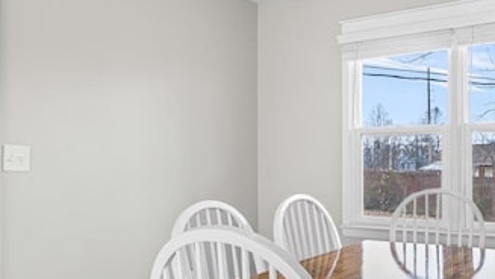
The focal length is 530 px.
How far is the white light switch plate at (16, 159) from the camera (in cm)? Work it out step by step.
Endpoints: (2, 158), (31, 158)
True span ≈ 13.8 cm
Span in the image = 31 - 2 = 29 px
Distance = focal length × true span / span in the image = 530 × 13.8 / 29 = 252.2 cm
